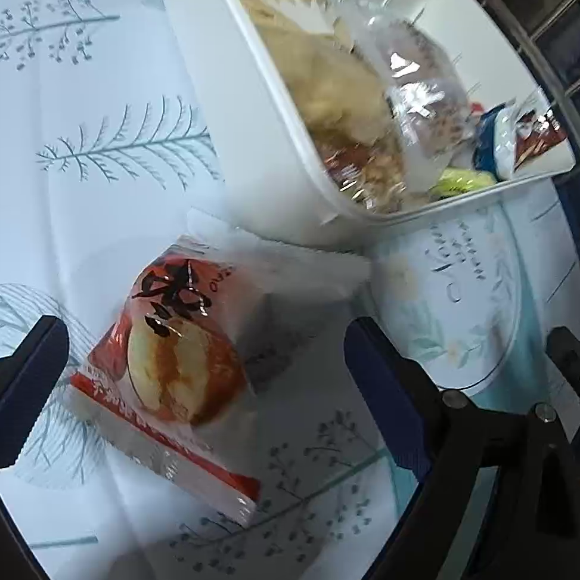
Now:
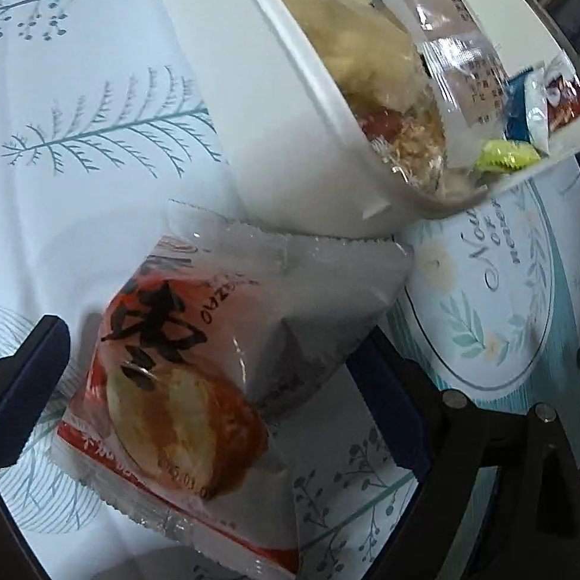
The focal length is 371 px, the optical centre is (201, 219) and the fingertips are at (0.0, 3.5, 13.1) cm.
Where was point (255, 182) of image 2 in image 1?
[243, 197]
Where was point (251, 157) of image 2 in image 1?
[240, 177]
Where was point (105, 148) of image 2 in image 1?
[123, 162]
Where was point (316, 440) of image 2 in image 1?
[288, 414]
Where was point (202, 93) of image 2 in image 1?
[206, 121]
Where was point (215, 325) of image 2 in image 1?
[218, 295]
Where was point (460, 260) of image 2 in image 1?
[423, 273]
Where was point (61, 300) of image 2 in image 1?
[83, 285]
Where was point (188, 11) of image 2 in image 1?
[198, 50]
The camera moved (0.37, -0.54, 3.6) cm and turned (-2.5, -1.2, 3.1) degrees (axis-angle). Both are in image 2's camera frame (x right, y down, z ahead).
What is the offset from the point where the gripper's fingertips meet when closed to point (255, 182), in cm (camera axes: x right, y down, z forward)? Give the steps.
Same point in image 1: (243, 197)
Lens distortion: small
Corrected for the turn = (243, 197) rotated by (2.5, 1.2, -3.1) degrees = (249, 178)
Parallax in x = 249 − 255 = -6 px, too small to triangulate
Depth ≈ 14.1 cm
Right of the camera = (x − centre x) × depth / focal length = (255 − 201) × 14.1 / 371 = 2.1 cm
Down from the camera = (y − centre y) × depth / focal length = (182 − 219) × 14.1 / 371 = -1.4 cm
Offset = (right, down, depth) − fingertips = (2.1, -1.4, 14.1) − (0.0, 3.5, 13.1) = (2.1, -4.9, 1.0) cm
Between the fingers? no
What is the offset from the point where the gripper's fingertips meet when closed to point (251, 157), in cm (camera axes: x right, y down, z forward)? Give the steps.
Same point in image 1: (240, 177)
Lens distortion: small
Corrected for the turn = (240, 177) rotated by (2.5, 1.2, -3.1) degrees = (245, 158)
Parallax in x = 245 − 251 = -6 px, too small to triangulate
Depth ≈ 13.8 cm
Right of the camera = (x − centre x) × depth / focal length = (251 − 201) × 13.8 / 371 = 1.9 cm
Down from the camera = (y − centre y) × depth / focal length = (157 − 219) × 13.8 / 371 = -2.3 cm
Offset = (right, down, depth) − fingertips = (1.9, -2.3, 13.8) − (0.0, 3.5, 13.1) = (1.9, -5.8, 0.7) cm
Between the fingers? no
